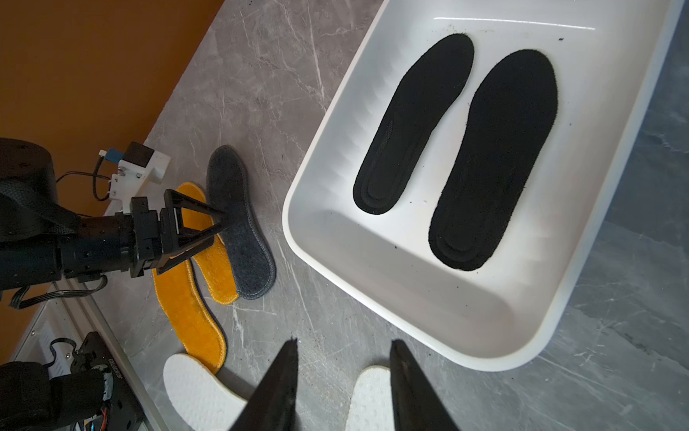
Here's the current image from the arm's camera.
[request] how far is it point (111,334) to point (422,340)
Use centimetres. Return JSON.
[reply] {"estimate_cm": 53.9}
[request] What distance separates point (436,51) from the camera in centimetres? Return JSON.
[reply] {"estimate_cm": 32.6}
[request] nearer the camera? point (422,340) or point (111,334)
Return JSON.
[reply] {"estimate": "point (422,340)"}
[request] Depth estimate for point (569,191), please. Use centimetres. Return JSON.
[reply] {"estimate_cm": 23.9}
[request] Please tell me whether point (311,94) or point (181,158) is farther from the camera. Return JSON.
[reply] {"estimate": "point (181,158)"}
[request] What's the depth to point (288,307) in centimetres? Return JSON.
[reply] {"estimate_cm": 33.7}
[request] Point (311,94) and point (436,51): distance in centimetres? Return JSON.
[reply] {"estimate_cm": 19.0}
